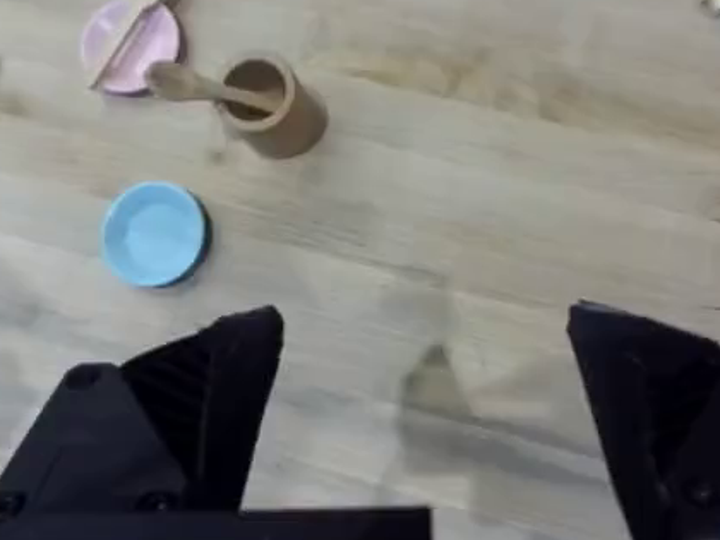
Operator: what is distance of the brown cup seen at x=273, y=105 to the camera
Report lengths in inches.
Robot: 18.3 in or so.
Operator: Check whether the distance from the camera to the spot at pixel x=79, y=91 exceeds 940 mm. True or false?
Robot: false
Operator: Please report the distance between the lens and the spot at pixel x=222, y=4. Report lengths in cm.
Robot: Depth: 50.8 cm.
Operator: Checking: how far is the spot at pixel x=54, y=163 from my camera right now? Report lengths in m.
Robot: Close to 0.514 m.
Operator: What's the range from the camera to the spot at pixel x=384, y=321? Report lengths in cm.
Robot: 44.9 cm from the camera.
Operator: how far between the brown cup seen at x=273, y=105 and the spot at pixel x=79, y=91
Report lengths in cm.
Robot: Just about 16.9 cm.
